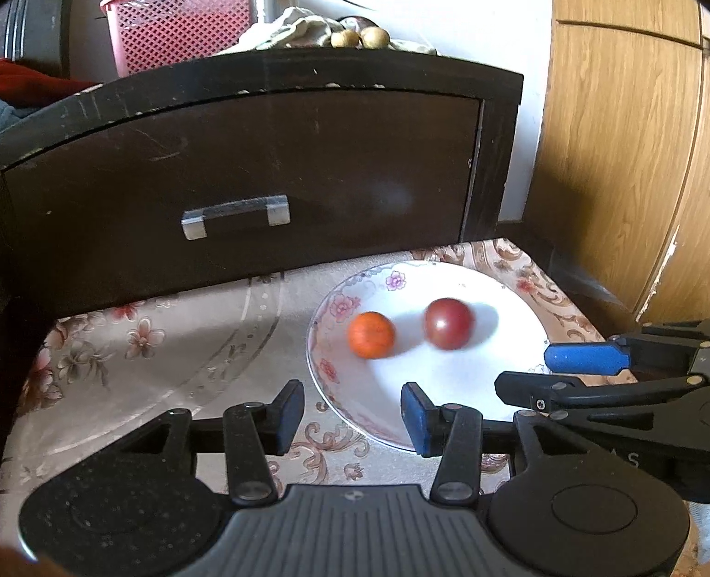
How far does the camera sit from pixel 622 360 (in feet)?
0.444

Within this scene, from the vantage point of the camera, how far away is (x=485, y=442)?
0.089 meters

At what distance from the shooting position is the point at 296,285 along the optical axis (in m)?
0.316

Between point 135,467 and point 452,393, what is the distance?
0.221 meters

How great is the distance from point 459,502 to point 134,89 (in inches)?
11.84

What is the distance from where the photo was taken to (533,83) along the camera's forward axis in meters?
0.665

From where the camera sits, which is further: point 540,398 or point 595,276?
point 595,276

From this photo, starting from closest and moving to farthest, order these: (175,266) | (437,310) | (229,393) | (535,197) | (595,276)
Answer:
(229,393), (437,310), (175,266), (595,276), (535,197)

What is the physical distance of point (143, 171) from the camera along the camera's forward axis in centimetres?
23.1

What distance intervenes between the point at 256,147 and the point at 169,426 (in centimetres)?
23.1

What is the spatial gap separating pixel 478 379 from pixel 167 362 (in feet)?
0.834

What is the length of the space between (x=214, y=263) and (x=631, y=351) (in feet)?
1.068

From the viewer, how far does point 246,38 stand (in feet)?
0.976

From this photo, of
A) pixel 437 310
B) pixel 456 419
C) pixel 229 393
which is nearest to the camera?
pixel 456 419

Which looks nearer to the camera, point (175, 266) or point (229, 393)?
point (229, 393)

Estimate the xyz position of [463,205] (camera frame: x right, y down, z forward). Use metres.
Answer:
(0.113, -0.088, 0.340)

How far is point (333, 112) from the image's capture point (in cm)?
25.2

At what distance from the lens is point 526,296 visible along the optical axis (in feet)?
1.053

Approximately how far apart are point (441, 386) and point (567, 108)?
2.548 ft

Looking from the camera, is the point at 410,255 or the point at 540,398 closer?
the point at 540,398

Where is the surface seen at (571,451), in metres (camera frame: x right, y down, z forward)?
(0.056, 0.041, 0.068)

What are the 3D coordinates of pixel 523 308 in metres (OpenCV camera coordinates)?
(0.140, 0.015, 0.262)

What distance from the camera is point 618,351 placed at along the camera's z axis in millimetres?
138
